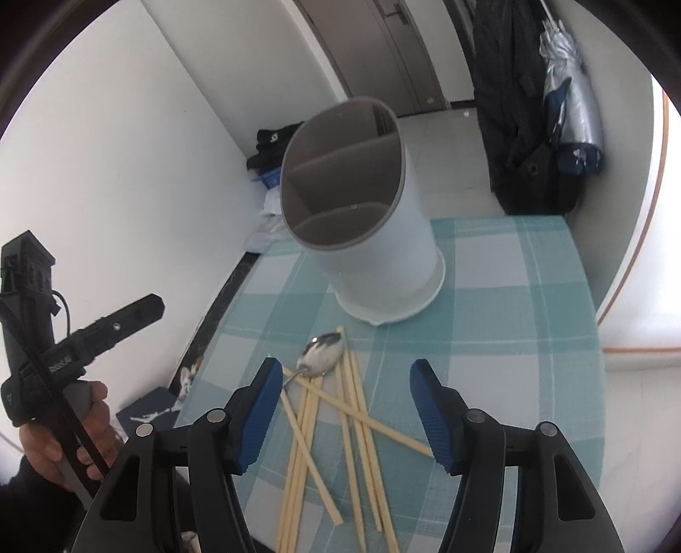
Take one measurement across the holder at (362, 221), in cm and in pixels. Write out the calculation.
Physical size ≈ 9.9 cm
Edges: (293, 237), (420, 195)
Apparent size = √((420 − 293)² + (237 − 195)²) = 134 px
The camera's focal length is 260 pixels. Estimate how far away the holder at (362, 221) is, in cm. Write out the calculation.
Depth = focal length × physical size / apparent size = 260 × 9.9 / 134 = 19.2 cm
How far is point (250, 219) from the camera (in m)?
1.23
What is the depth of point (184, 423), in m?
0.26
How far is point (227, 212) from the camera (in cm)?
111.1
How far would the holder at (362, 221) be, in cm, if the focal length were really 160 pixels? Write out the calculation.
Depth = focal length × physical size / apparent size = 160 × 9.9 / 134 = 11.8 cm
